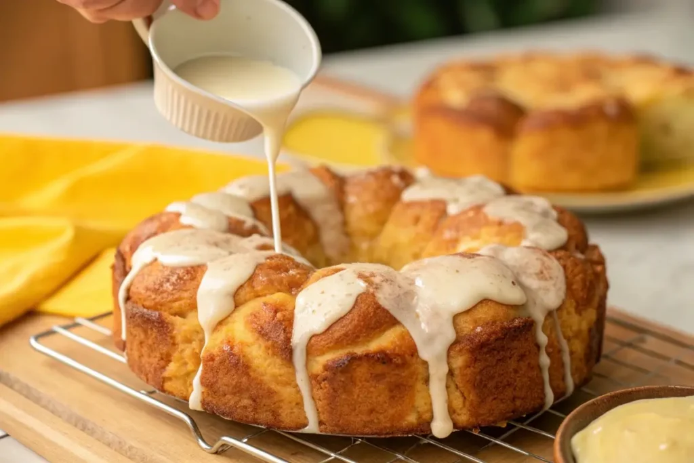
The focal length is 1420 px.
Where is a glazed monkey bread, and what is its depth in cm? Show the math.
Pixel: (366, 323)
Opposite edges: (116, 302), (602, 306)
Size in pixels = √((602 - 116)² + (306 - 302)²) = 486 px
True size ≈ 24.5 cm
Distance = focal length × true size / size in pixels = 1420 × 24.5 / 486 = 71.6 cm
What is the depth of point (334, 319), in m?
0.687
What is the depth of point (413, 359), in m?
0.689
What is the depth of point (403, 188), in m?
0.862
